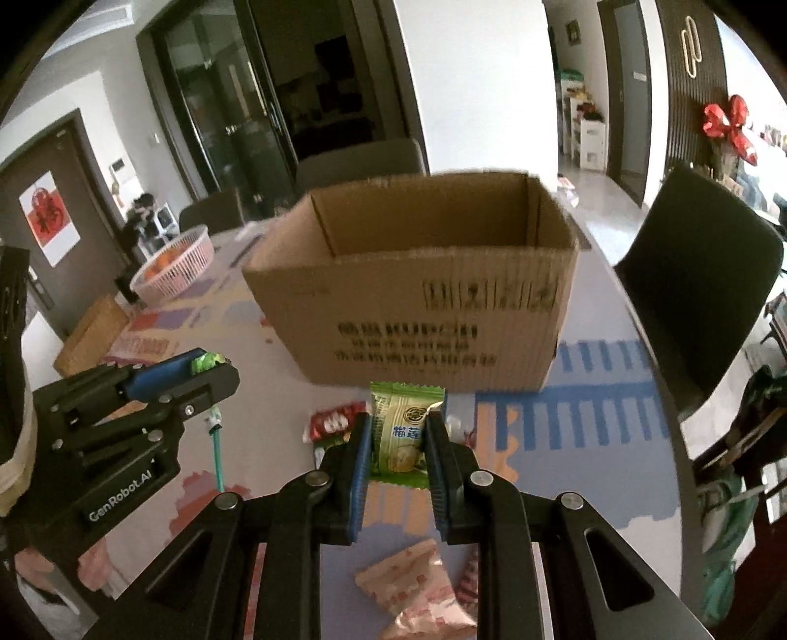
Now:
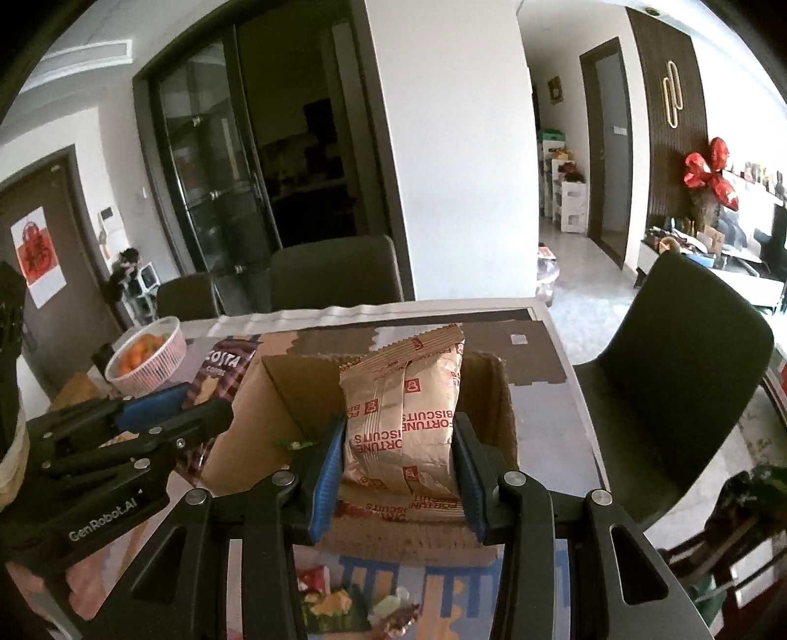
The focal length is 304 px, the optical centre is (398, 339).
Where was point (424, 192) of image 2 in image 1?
[444, 113]
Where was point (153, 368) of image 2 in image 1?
[181, 270]
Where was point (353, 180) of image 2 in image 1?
[371, 106]
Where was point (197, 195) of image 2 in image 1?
[211, 137]
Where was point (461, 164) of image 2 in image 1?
[480, 88]
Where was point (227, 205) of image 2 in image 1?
[243, 141]
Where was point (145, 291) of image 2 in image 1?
[162, 231]
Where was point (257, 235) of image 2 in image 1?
[276, 163]
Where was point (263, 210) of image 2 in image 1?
[282, 140]
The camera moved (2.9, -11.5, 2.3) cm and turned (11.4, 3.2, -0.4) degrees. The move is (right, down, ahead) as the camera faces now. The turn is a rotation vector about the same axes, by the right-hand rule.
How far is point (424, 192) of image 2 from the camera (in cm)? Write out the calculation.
Match in image 1: (444, 113)
Lens distortion: too large to triangulate
Depth by eye ≈ 116.1 cm
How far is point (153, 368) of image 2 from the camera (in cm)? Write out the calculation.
Match in image 1: (181, 270)
Lens distortion: too large to triangulate
Depth by eye ≈ 50.7 cm
